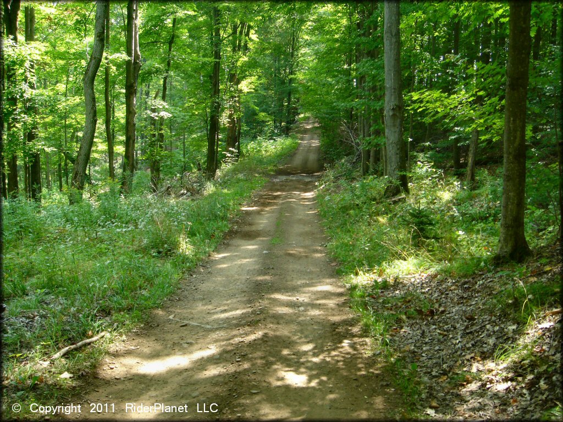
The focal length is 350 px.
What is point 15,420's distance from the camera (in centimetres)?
351

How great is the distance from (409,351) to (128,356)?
394 centimetres

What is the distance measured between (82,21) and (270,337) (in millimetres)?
15474

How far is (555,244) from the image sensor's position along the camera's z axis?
214 inches

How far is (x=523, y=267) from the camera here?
5.10 m

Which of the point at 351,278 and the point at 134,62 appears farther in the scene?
the point at 134,62

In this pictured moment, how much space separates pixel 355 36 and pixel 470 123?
28.6 ft

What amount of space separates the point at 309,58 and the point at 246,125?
11.3 metres

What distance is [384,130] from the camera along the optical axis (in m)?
14.4

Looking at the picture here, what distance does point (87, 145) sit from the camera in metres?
13.6

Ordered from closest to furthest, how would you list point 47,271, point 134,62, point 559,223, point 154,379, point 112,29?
point 154,379 → point 559,223 → point 47,271 → point 134,62 → point 112,29

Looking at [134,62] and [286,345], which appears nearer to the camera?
[286,345]

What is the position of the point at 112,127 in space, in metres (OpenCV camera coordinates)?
(-12.43, -6.17, 25.75)

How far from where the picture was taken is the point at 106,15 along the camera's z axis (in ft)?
48.5

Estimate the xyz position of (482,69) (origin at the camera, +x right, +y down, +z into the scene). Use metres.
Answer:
(3.43, -2.42, 5.97)

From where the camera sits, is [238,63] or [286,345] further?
[238,63]

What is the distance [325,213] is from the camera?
1369 cm

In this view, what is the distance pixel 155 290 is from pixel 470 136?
532 inches

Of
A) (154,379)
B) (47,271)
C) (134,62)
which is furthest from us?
(134,62)

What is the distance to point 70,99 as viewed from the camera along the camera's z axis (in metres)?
19.4

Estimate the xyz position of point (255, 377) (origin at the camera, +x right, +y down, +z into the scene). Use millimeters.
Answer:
(-322, 2050, 4316)

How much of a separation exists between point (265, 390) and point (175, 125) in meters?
30.7

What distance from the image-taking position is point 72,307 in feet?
18.2
